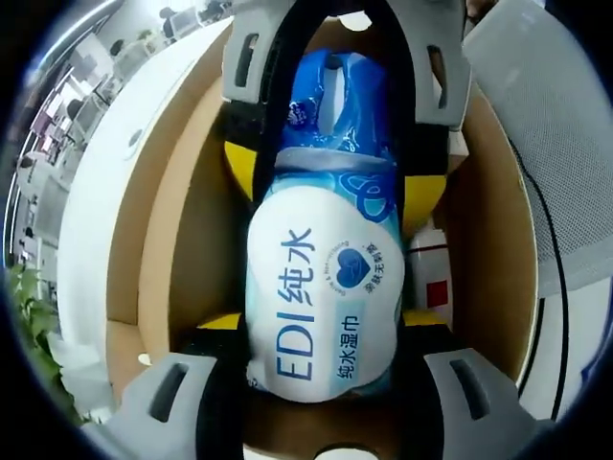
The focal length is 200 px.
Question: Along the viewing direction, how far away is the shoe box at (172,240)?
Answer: 3 inches

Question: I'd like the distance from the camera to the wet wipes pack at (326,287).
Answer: 3 inches

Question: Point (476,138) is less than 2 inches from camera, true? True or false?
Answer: false

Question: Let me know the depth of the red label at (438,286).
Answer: 4 inches

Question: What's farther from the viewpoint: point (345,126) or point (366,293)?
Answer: point (345,126)

